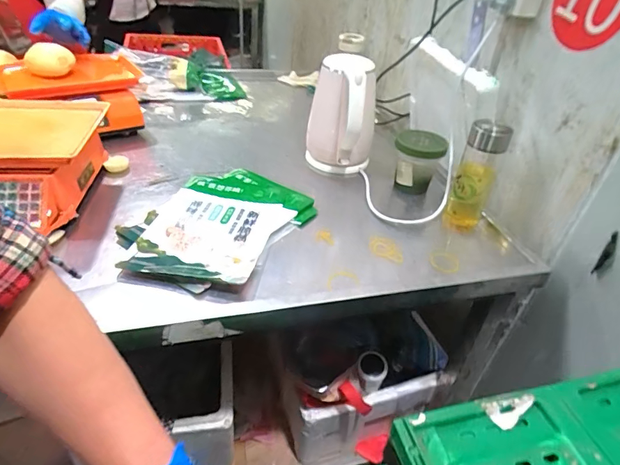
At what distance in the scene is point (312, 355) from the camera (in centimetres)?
82.6

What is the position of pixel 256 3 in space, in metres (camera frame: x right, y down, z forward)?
(-0.282, -1.211, 2.173)

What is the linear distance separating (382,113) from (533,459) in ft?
3.054

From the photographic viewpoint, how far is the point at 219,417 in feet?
2.528

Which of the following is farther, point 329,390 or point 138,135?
point 138,135

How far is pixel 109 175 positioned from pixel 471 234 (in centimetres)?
70.0

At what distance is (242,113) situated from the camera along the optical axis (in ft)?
3.813

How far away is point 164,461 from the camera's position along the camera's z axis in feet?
1.004

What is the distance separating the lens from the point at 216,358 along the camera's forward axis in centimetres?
102.0

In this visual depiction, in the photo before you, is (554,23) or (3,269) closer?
(3,269)

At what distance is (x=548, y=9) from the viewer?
65.1 centimetres

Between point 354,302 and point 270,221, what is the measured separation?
22.4cm

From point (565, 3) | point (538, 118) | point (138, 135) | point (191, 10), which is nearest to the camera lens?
point (565, 3)

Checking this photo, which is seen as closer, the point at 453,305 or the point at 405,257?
the point at 405,257

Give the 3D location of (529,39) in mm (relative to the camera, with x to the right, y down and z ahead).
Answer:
(389, -343, 729)

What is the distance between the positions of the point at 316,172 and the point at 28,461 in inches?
35.58

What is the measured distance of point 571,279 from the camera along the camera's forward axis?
0.672m

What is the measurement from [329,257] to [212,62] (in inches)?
37.00

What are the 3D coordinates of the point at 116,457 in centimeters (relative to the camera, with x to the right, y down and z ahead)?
(-13.8, 16.1, 29.3)

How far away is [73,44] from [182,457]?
0.935m

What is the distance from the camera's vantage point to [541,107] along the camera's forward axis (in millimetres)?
702

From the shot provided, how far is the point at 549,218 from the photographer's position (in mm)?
694

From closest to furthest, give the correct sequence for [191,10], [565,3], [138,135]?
[565,3] → [138,135] → [191,10]
